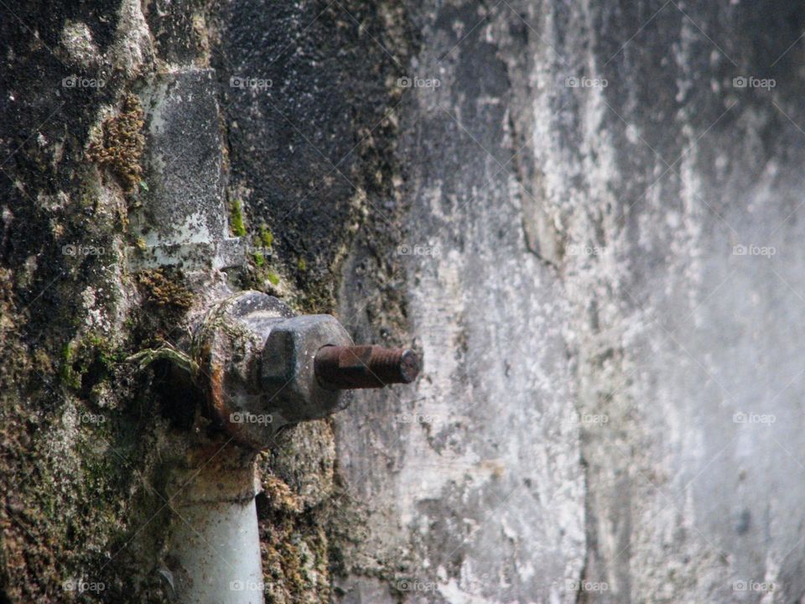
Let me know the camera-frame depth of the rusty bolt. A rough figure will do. approximately 320 mm
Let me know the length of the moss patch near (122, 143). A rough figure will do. approximately 24 mm
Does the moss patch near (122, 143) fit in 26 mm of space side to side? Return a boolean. true
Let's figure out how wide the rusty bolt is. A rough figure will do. approximately 10 mm
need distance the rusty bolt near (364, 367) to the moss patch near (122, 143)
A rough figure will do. approximately 85 mm
